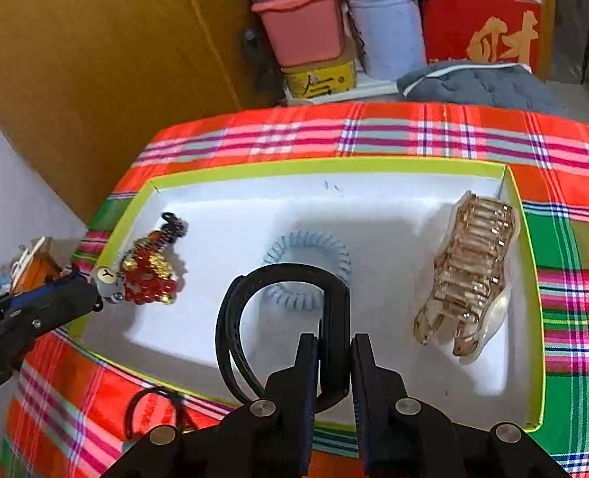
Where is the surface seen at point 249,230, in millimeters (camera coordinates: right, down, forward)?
(-32, -6, 229)

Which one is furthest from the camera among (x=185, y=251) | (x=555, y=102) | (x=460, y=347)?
(x=555, y=102)

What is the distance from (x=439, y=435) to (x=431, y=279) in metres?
0.070

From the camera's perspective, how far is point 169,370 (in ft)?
0.595

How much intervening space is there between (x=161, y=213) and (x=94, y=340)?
124 millimetres

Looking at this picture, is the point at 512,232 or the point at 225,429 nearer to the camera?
the point at 225,429

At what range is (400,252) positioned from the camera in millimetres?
185

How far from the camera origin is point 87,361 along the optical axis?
8.13 inches

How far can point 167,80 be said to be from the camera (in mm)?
616

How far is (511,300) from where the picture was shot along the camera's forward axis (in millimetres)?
142

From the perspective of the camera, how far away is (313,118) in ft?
0.975

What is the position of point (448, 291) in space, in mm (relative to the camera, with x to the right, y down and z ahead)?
(59, 20, 114)

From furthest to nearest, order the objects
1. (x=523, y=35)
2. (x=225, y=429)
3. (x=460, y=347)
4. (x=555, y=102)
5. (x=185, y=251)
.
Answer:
(x=523, y=35), (x=555, y=102), (x=185, y=251), (x=460, y=347), (x=225, y=429)

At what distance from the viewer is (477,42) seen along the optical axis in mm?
743

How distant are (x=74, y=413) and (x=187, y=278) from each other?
0.479 feet

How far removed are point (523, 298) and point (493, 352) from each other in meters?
0.032

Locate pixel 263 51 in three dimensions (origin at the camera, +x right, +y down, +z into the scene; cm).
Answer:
(-9.2, -48.8, 74.4)

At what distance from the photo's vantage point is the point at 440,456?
54 mm

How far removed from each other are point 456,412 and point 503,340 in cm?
4.5

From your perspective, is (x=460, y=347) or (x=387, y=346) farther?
(x=387, y=346)

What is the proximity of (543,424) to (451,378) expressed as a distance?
0.057 metres

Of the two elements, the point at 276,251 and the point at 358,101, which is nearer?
the point at 276,251

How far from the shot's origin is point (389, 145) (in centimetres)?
24.7
